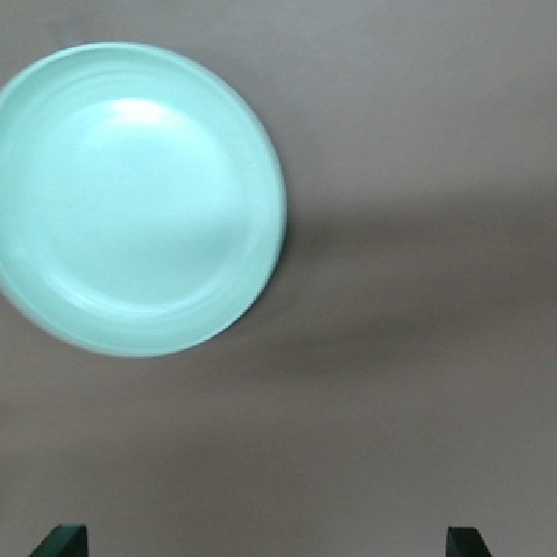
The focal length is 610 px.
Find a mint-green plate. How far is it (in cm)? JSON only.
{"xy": [127, 191], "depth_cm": 39.8}
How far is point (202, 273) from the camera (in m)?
0.413
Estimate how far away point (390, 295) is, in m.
0.424
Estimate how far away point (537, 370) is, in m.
0.440
